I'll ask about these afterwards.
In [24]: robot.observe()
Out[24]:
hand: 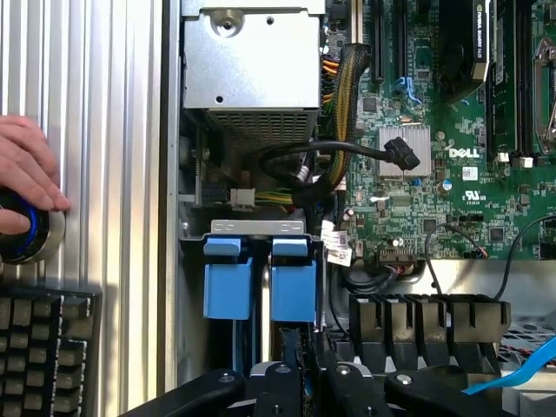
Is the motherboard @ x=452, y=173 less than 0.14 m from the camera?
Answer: no
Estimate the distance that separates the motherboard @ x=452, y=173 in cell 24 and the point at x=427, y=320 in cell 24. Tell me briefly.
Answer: 0.140 m or so.
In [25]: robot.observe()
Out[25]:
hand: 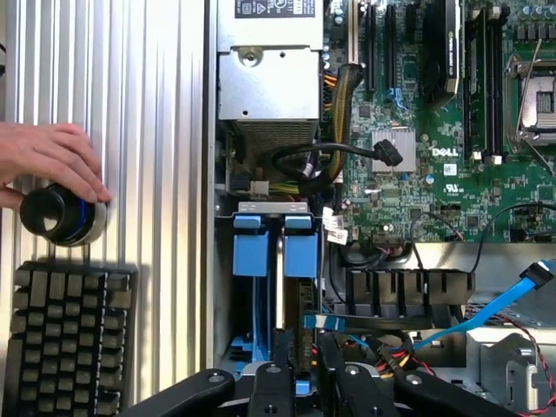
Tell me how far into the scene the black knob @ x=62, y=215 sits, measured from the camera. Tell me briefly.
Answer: Roughly 0.336 m.
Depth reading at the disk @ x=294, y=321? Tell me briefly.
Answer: 0.221 m from the camera.
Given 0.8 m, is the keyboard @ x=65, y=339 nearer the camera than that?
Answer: yes
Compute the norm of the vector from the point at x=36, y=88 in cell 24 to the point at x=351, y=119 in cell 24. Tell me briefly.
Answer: ~0.309 m
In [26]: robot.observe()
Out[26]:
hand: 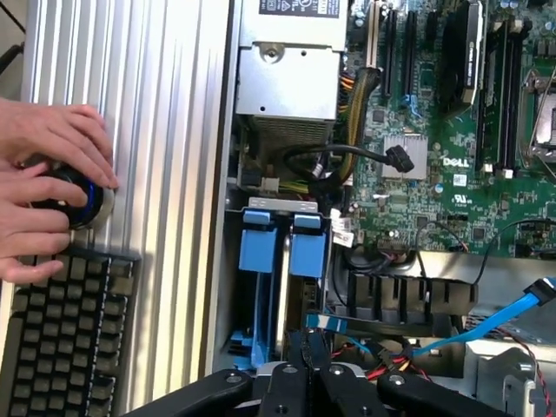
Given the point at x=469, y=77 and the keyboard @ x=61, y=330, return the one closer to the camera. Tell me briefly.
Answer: the point at x=469, y=77
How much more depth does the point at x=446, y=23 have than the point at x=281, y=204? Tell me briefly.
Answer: The point at x=446, y=23 is farther by 0.111 m.
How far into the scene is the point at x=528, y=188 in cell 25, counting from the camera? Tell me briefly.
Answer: Estimated at 0.346 m.
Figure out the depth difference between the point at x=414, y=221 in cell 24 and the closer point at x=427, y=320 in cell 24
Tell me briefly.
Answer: Depth difference is 0.076 m.
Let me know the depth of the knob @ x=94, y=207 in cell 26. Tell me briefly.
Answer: The knob @ x=94, y=207 in cell 26 sits about 0.360 m away.
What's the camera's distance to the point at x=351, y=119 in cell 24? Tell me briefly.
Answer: The point at x=351, y=119 in cell 24 sits about 0.221 m away.
